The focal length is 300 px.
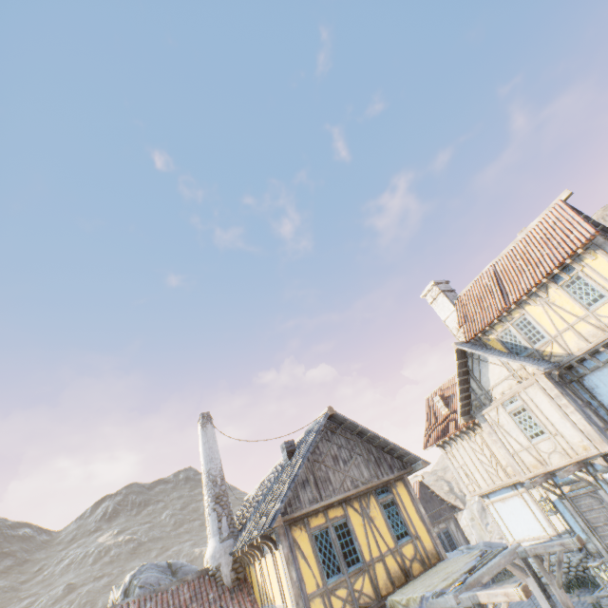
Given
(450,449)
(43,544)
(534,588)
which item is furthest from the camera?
(43,544)

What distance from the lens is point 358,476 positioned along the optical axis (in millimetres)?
11562

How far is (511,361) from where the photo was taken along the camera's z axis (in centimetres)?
1281

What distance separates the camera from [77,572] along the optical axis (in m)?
63.1

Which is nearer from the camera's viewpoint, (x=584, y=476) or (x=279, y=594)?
(x=279, y=594)

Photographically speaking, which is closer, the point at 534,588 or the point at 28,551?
the point at 534,588

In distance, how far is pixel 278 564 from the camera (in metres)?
9.63

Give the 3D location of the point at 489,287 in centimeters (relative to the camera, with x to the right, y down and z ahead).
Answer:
(947, -85, 1551)

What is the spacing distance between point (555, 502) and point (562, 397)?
447cm

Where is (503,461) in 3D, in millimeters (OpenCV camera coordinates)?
(9892, 7814, 15109)

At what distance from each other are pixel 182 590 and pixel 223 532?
2.14 m

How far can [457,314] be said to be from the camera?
17.2m

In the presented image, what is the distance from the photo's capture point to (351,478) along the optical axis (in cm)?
1140

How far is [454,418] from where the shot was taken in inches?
690

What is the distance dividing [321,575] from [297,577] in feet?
2.53

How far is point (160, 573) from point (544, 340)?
23.4 meters

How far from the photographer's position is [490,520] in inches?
1668

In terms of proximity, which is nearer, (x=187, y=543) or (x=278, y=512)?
(x=278, y=512)

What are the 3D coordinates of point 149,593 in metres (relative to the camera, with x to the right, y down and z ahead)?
(-5.66, 10.60, 11.14)

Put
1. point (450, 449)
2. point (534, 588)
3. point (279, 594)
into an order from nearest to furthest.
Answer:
point (534, 588)
point (279, 594)
point (450, 449)

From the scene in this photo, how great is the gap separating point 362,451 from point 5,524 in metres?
115

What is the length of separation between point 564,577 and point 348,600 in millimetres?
11447

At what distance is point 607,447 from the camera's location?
1065 centimetres
